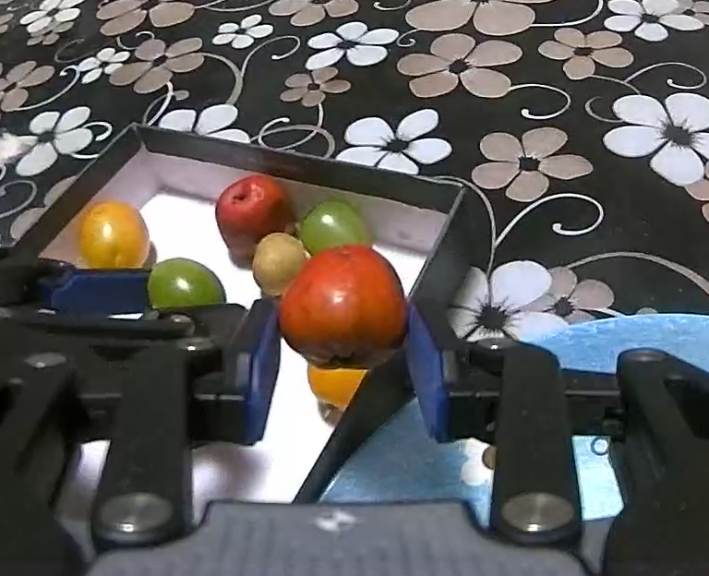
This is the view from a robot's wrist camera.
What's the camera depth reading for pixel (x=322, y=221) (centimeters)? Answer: 28.0
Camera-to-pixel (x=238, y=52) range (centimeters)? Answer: 43.6
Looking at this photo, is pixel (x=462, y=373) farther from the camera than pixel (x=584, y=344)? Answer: Nope.
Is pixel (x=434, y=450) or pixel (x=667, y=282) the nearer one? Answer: pixel (x=434, y=450)
